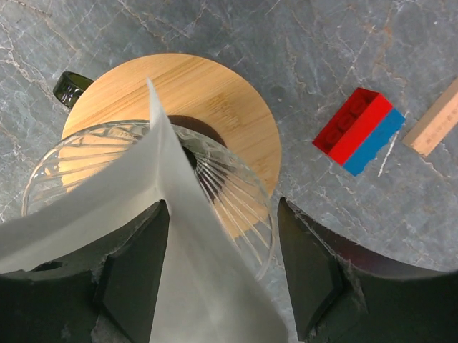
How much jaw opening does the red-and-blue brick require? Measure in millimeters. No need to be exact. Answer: 64
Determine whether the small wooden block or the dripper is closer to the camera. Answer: dripper
